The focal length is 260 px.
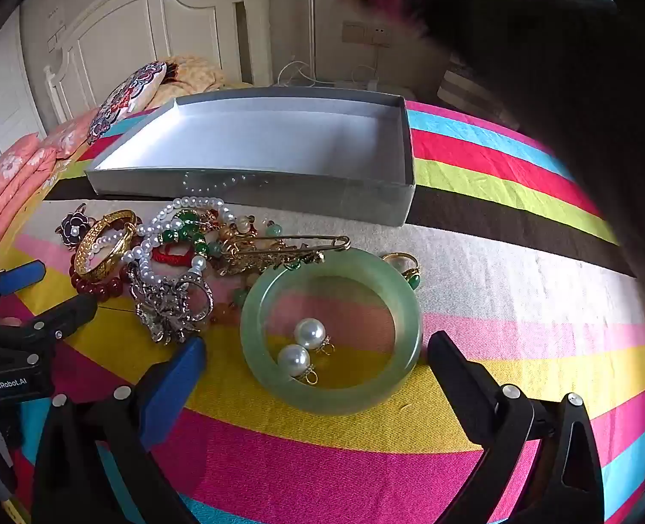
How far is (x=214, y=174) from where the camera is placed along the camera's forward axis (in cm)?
15.0

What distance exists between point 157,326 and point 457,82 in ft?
2.569

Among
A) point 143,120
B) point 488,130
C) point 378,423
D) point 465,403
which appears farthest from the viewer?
point 488,130

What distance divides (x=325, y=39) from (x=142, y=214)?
0.935m

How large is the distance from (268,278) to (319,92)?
0.233 meters

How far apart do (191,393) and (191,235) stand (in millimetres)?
84

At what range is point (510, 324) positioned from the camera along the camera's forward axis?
11.9 cm

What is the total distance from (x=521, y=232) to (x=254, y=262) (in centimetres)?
19.3

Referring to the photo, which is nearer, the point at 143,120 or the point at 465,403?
the point at 465,403

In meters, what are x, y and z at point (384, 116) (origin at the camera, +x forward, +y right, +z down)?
(0.246, 0.067, -0.155)

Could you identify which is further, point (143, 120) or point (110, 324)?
point (143, 120)

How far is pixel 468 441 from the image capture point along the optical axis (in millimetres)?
85

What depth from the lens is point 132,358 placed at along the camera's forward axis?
0.105 m

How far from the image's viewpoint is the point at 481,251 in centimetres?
15.0

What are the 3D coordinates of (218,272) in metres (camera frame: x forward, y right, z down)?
(0.134, -0.056, 0.006)

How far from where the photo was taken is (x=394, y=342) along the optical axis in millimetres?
116

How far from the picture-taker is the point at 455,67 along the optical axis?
1.639ft

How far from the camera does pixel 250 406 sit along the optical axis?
97 millimetres

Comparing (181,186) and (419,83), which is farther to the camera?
(419,83)

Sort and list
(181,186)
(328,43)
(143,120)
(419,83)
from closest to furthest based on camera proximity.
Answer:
(181,186) → (143,120) → (328,43) → (419,83)

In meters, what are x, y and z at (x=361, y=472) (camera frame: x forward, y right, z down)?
(0.081, 0.016, 0.085)

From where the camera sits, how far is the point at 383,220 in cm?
15.6

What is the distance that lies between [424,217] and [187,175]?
0.531 feet
